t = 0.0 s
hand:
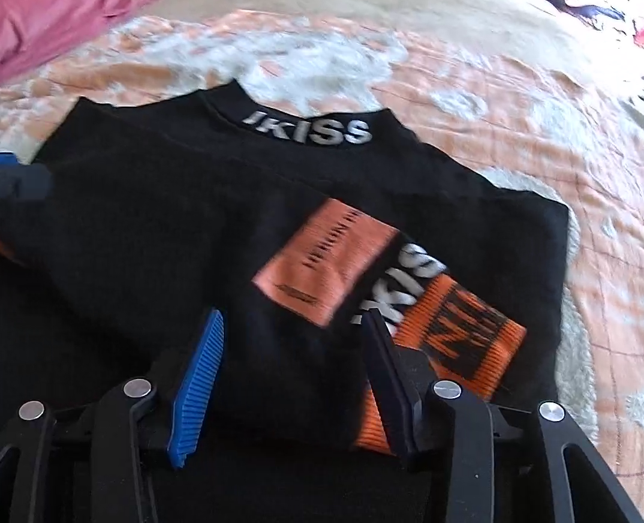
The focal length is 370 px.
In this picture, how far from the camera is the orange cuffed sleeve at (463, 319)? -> 0.158 m
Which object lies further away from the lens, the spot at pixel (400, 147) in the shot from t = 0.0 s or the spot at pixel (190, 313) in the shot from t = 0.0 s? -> the spot at pixel (400, 147) in the shot from t = 0.0 s
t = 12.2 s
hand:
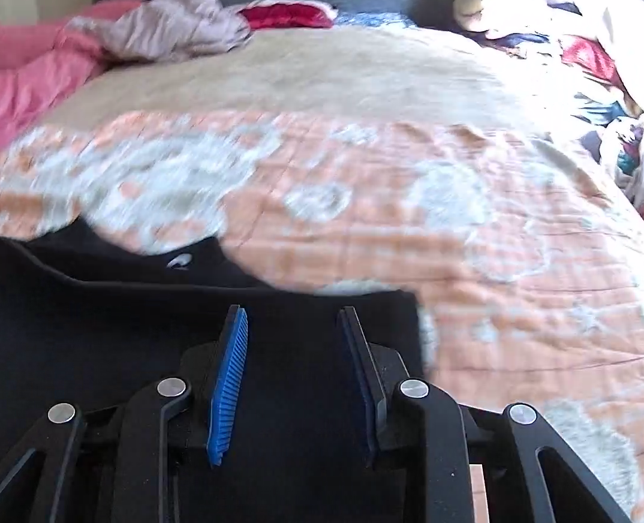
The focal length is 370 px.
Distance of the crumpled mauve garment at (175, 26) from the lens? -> 0.837 m
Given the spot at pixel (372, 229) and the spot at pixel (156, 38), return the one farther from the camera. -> the spot at pixel (156, 38)
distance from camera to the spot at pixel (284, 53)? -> 0.886 m
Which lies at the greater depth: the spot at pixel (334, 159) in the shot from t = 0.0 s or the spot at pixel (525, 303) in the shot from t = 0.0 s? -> the spot at pixel (334, 159) in the shot from t = 0.0 s
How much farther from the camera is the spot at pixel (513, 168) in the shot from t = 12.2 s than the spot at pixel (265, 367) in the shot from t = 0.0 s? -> 0.256 m
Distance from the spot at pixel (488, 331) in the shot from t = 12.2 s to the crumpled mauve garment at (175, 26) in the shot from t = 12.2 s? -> 1.080 m
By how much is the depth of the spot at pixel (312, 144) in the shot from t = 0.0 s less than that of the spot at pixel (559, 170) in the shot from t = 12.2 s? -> 0.156 m
